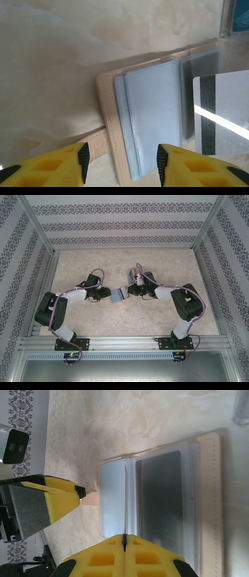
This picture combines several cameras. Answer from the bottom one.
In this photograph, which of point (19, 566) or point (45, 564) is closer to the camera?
point (19, 566)

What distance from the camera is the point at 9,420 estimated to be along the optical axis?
1.751ft

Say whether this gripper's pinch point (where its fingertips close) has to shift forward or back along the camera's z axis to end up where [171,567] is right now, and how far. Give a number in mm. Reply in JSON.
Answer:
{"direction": "back", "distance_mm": 35}

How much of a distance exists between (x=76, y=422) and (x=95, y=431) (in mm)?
92

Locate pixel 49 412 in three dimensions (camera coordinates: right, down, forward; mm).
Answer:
(-244, -237, 491)

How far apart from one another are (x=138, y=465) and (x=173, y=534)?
70 millimetres

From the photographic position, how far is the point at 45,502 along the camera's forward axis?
158mm

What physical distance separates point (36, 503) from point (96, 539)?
0.375 ft

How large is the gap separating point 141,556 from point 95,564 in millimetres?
22

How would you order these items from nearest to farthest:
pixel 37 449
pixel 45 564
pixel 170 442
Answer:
pixel 170 442 < pixel 45 564 < pixel 37 449

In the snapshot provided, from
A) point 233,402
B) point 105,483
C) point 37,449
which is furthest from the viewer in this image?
point 37,449

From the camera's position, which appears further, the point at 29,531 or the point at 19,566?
the point at 19,566

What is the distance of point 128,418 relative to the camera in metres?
0.176

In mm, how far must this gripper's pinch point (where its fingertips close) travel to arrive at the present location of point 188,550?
48

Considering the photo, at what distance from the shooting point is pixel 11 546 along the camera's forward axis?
64.5 cm

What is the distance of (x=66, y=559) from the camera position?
6.4 cm

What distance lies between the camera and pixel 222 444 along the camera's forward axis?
0.099 meters

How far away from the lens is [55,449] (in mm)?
428

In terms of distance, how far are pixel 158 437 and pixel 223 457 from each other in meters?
0.059

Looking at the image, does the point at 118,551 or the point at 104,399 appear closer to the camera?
the point at 118,551

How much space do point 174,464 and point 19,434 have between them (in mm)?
185

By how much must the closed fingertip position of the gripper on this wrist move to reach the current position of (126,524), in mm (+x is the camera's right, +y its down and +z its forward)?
(2, 7, 68)

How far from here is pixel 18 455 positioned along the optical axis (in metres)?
0.194

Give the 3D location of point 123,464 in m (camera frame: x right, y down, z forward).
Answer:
(-0.001, -0.023, 0.169)

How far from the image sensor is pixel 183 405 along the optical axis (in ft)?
0.397

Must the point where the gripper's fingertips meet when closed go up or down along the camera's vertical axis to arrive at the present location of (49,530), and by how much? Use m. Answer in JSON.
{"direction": "down", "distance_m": 0.110}

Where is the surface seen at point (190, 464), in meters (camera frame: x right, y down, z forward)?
(0.047, -0.015, 0.109)
